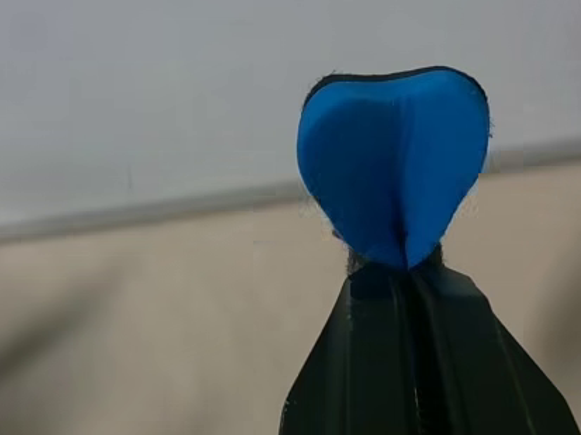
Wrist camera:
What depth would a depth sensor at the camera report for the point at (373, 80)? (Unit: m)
about 0.083 metres
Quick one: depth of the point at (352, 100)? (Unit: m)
about 0.080 metres
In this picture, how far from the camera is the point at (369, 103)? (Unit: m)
about 0.080 metres
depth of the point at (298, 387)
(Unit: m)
about 0.067 metres
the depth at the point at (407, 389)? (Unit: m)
about 0.065 metres
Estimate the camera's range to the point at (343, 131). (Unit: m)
about 0.081 metres
